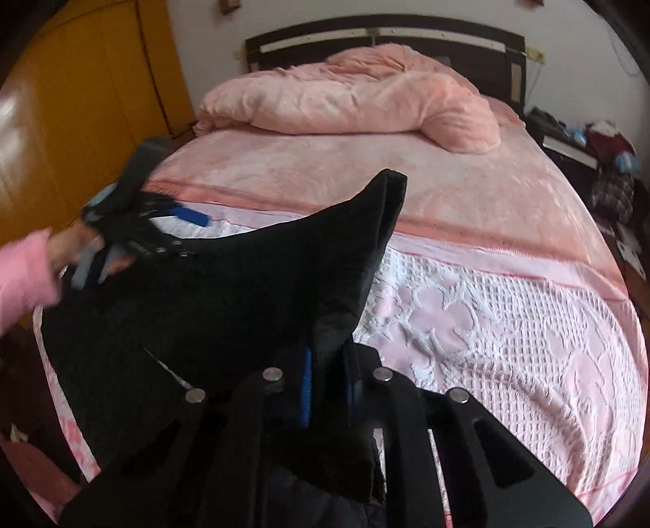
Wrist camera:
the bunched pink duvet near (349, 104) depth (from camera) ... 25.4in
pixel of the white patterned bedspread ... (487, 325)
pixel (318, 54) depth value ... 47.4in
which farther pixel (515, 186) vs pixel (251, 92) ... pixel (251, 92)
